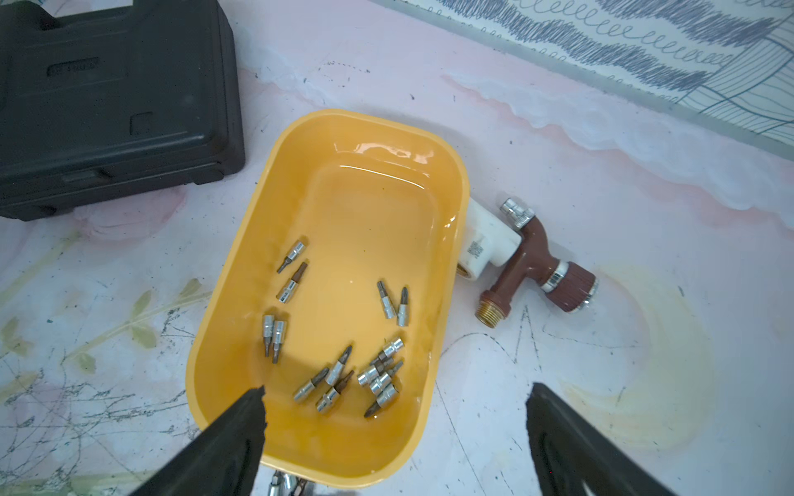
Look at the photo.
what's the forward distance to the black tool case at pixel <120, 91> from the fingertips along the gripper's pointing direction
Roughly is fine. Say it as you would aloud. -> Eight inches.
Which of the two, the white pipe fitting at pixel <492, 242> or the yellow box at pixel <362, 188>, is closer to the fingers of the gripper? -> The white pipe fitting.
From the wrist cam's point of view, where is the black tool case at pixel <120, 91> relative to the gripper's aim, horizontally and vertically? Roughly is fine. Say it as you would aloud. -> Left by nine inches and up by four inches.
